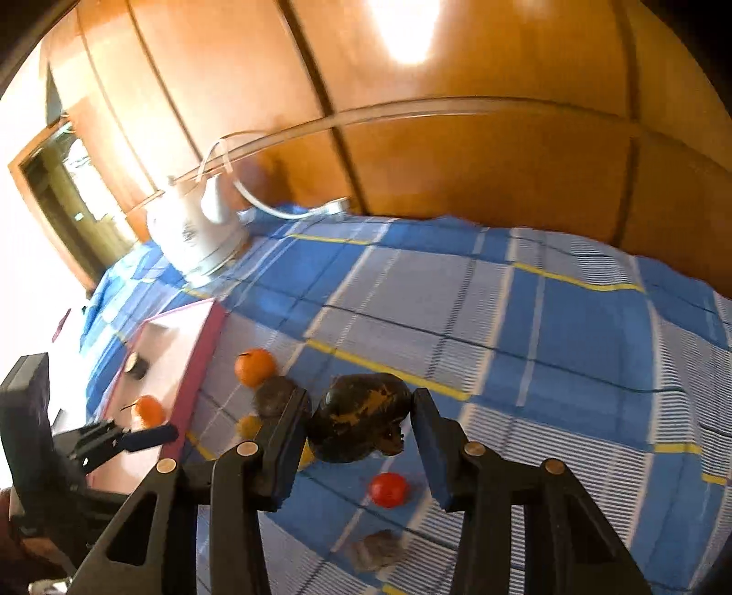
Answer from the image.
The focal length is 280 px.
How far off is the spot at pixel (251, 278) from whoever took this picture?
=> 390 millimetres
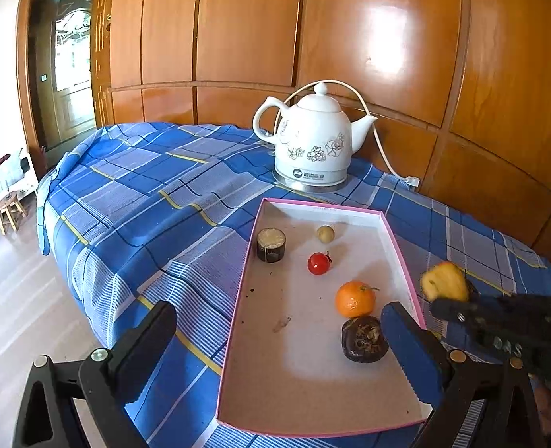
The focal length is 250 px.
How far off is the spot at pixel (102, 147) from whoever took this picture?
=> 616 millimetres
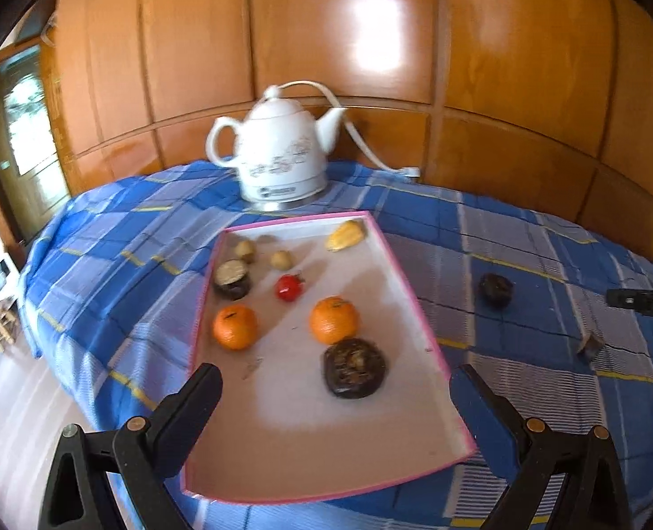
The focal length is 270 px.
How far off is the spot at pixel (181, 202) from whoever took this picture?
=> 451 millimetres
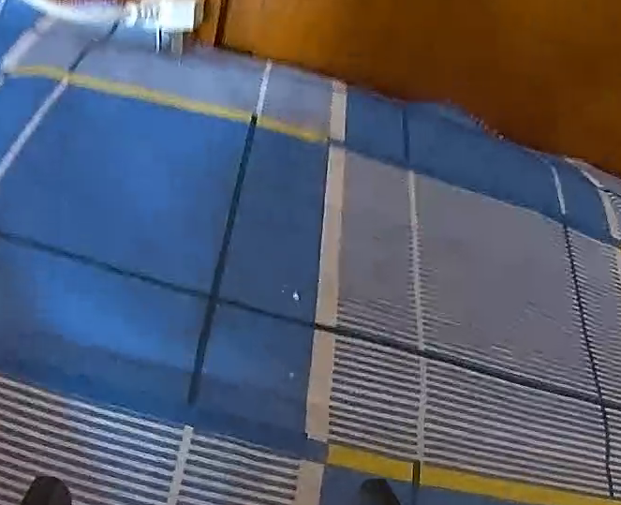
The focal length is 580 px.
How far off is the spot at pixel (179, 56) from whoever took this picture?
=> 300 millimetres
